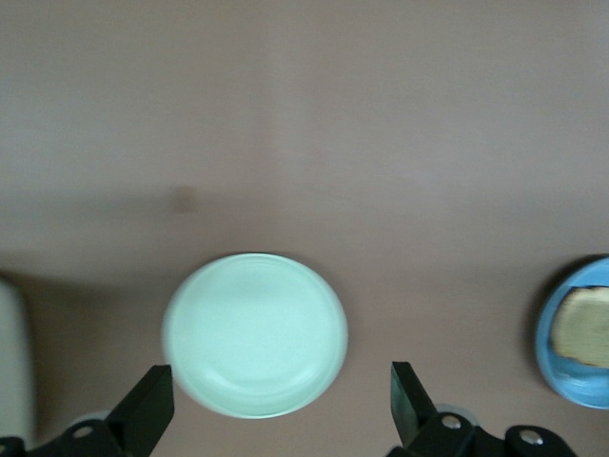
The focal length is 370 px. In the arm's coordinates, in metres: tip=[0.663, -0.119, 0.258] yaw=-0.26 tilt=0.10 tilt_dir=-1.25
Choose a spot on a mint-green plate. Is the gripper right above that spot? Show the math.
Mint-green plate: at (254, 324)
Going straight down, the gripper lands at: (285, 246)
Offset right in the picture ≈ -0.038 m
Offset up in the picture ≈ -0.089 m
Picture right, in the arm's axes = (cos(yaw), sin(yaw)) = (cos(-0.26), sin(-0.26)) = (0.966, -0.257)
Picture up, in the arm's axes = (-sin(yaw), cos(yaw)) = (0.257, 0.966)
Move = offset right × picture right + offset up × picture up = -0.038 × (0.966, -0.257) + (-0.089) × (0.257, 0.966) = (-0.060, -0.076) m
Target = tip + move = (0.663, -0.119) + (-0.060, -0.076) = (0.603, -0.195) m
Length of the move = √((-0.060)² + (-0.076)²) = 0.097 m
Lined up (within 0.02 m)? 0.097 ≥ 0.02, so no
